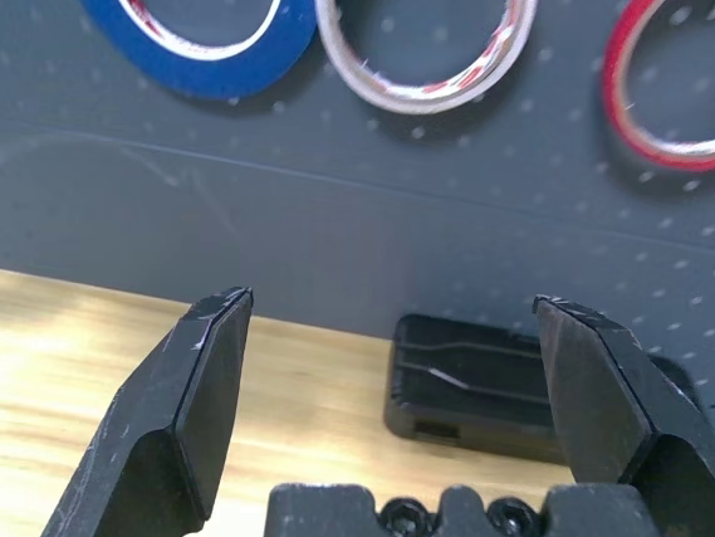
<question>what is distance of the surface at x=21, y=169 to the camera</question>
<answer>about 31.1 centimetres</answer>
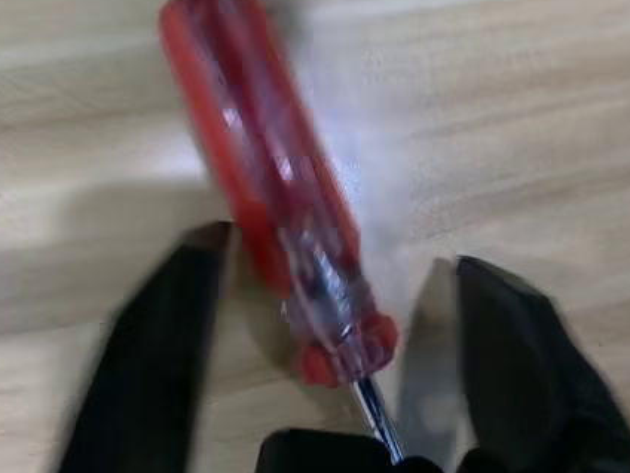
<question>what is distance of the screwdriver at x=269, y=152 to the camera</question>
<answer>about 10.7 centimetres</answer>
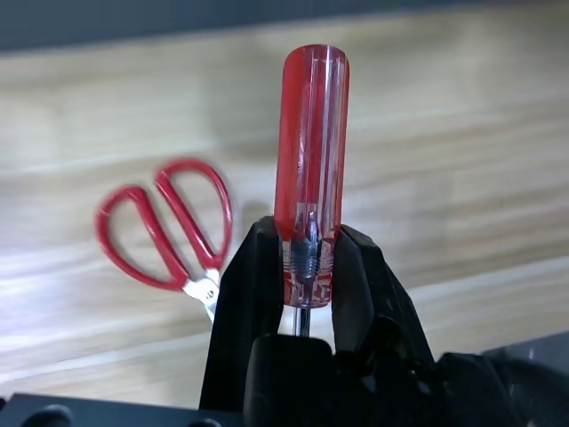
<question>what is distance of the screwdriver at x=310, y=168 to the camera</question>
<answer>about 12.2 centimetres</answer>
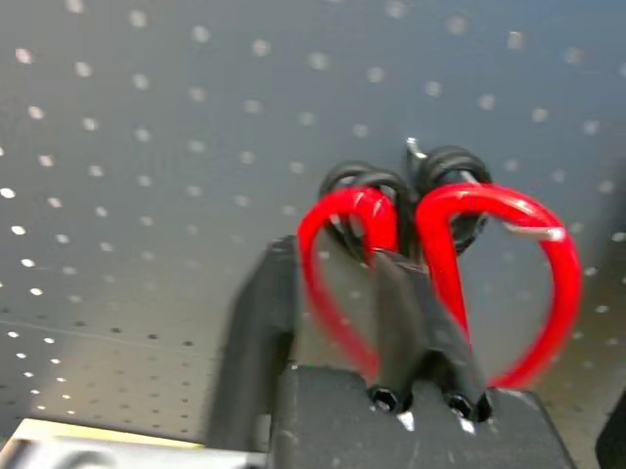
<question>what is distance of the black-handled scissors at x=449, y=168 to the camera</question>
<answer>about 15.4 centimetres</answer>
